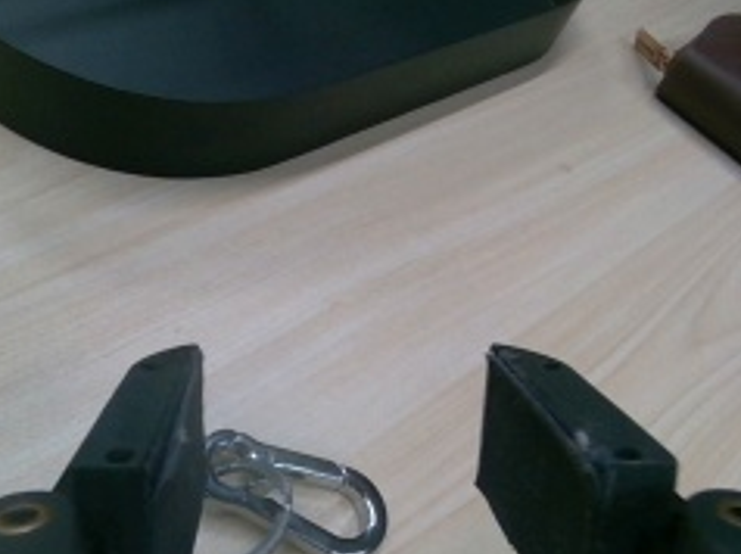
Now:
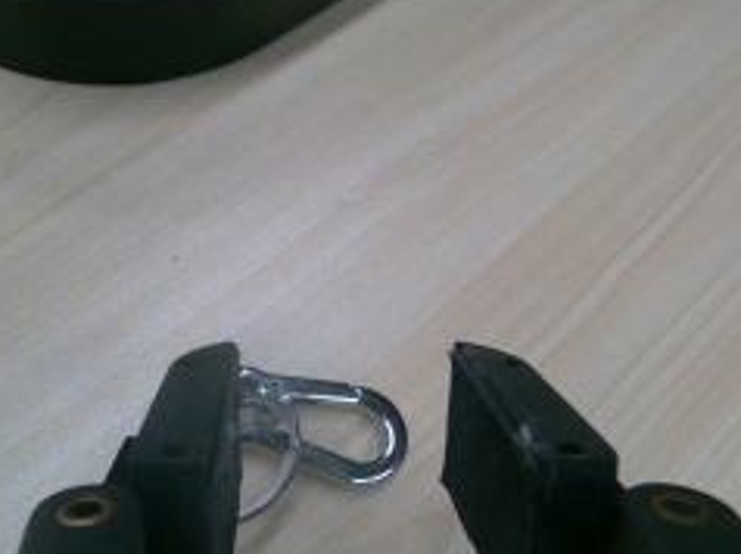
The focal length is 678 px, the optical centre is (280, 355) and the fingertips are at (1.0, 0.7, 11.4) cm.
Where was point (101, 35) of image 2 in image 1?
[138, 127]
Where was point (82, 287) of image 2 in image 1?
[87, 344]
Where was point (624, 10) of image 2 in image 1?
[581, 182]
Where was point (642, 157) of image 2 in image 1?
[598, 301]
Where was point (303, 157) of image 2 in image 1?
[304, 259]
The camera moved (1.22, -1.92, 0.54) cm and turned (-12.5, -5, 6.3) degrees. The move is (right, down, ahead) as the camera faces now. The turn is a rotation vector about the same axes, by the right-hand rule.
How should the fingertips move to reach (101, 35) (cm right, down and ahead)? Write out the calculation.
Match in image 1: (138, 127)
Lens distortion: small
Corrected for the turn = (138, 127) rotated by (12.5, 5, -6.3) degrees = (153, -32)
Parallax in y = -32 - 35 = -67 px
Pixels from centre = -32 - 355 = -387 px
Depth = (focal length × move down - pixels from centre × move ahead) / parallax = (678 × (-1.92) - (-387) × 0.54) / (-67) = (-1301.76 - (-208.98)) / (-67) = -1092.78 / (-67) = 16.3 cm
Right of the camera = (x - centre x) × depth / focal length = (101 - 280) × 16.3 / 678 = -4.3 cm
Down from the camera = (y - centre y) × depth / focal length = (35 - 355) × 16.3 / 678 = -7.7 cm
Offset = (right, down, depth) - fingertips = (-4.3, -7.7, 16.3) - (1.0, 0.7, 11.4) = (-5.3, -8.4, 4.9) cm
Between the fingers? no
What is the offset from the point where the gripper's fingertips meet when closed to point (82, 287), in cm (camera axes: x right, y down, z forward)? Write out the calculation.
Match in image 1: (87, 344)
Lens distortion: small
Corrected for the turn = (87, 344) rotated by (12.5, 5, -6.3) degrees = (138, 214)
Parallax in y = 214 - 287 = -73 px
Pixels from centre = 214 - 355 = -141 px
Depth = (focal length × move down - pixels from centre × move ahead) / parallax = (678 × (-1.92) - (-141) × 0.54) / (-73) = (-1301.76 - (-76.14)) / (-73) = -1225.62 / (-73) = 16.8 cm
Right of the camera = (x - centre x) × depth / focal length = (82 - 280) × 16.8 / 678 = -4.9 cm
Down from the camera = (y - centre y) × depth / focal length = (287 - 355) × 16.8 / 678 = -1.7 cm
Offset = (right, down, depth) - fingertips = (-4.9, -1.7, 16.8) - (1.0, 0.7, 11.4) = (-5.9, -2.4, 5.4) cm
Between the fingers? no
